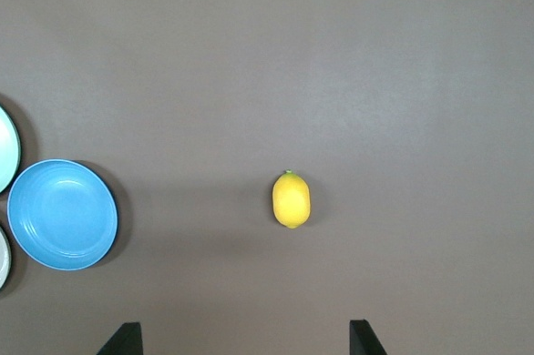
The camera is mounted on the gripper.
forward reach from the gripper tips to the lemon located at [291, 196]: 38.2 centimetres
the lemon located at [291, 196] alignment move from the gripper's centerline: right 4.7 centimetres, up 1.7 centimetres
